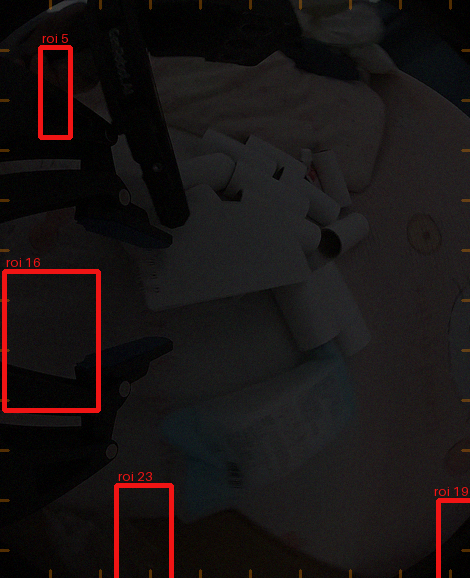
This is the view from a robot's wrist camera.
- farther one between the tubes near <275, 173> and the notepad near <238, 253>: The tubes
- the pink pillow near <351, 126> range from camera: 0.266 metres
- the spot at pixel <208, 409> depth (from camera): 0.135 metres
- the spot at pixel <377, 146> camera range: 0.272 metres
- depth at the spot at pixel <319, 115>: 0.261 metres
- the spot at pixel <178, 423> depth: 0.122 metres
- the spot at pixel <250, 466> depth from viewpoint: 0.109 metres
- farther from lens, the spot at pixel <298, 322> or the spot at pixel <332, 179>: The spot at pixel <332, 179>
